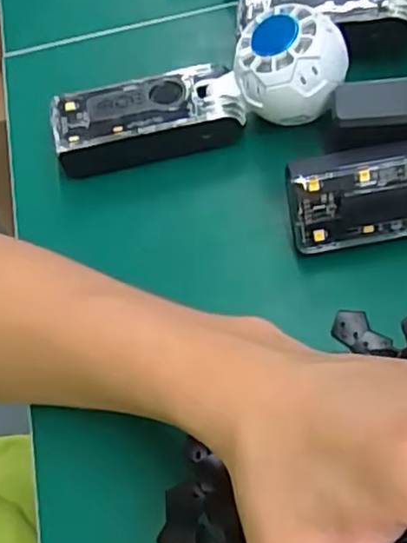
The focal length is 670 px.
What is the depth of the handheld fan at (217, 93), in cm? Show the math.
Edges: (53, 136), (346, 50)
Real size ≈ 17.7 cm
Size in the image = sqrt((346 - 53)^2 + (136 - 50)^2) = 305 px
Distance = focal length * real size / size in the image = 670 * 17.7 / 305 = 38.9 cm
